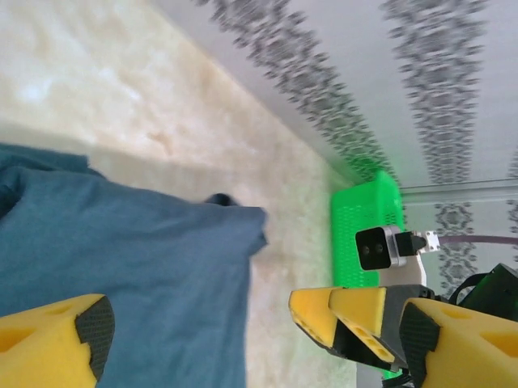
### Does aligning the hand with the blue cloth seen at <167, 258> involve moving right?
No

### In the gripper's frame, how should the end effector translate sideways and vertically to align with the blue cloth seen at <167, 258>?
Left 6.1 cm and down 6.3 cm

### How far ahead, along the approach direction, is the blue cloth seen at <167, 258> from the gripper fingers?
11.0 cm

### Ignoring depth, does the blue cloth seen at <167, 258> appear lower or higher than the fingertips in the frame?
Higher

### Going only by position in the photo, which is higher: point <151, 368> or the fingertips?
The fingertips

